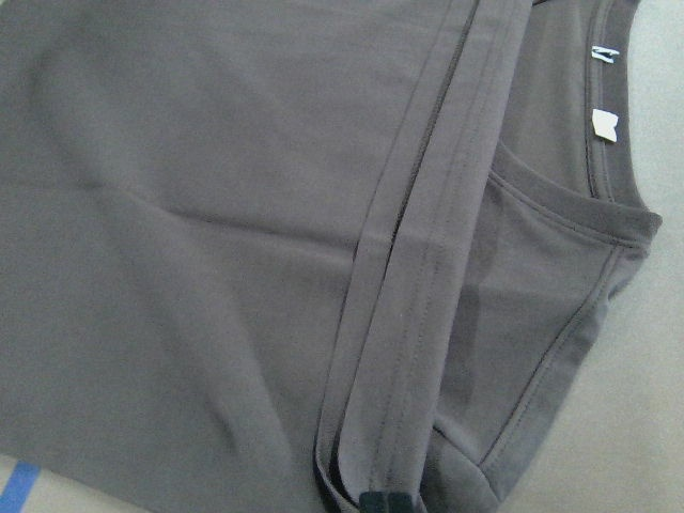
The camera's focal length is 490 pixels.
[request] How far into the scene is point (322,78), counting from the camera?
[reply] Approx. 11.0 inches.
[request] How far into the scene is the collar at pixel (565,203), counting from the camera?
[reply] Approx. 9.5 inches.
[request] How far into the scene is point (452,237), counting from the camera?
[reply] Approx. 8.9 inches.
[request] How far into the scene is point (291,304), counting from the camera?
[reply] Approx. 8.8 inches.
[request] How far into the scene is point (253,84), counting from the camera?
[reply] Approx. 10.8 inches.
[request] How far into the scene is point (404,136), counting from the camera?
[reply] Approx. 10.3 inches.
